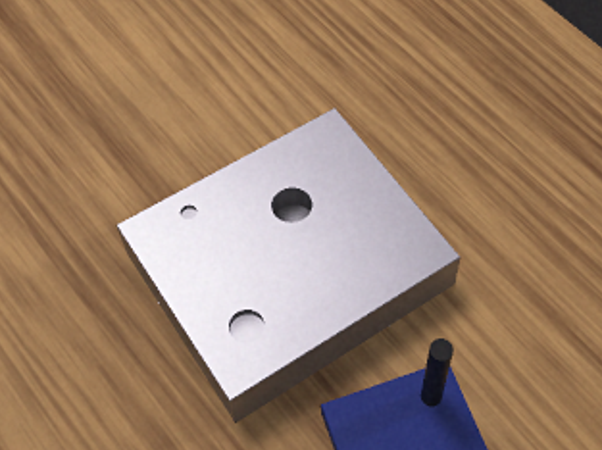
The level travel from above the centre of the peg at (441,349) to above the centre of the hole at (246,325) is 3.7 in.
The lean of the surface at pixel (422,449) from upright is 90°.
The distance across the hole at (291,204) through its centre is 0.8 in.
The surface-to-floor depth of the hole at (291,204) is 0.7 in.
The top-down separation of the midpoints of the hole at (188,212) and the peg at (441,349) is 6.0 in.
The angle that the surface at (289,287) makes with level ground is 0°.
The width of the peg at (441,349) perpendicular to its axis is 0.4 in.
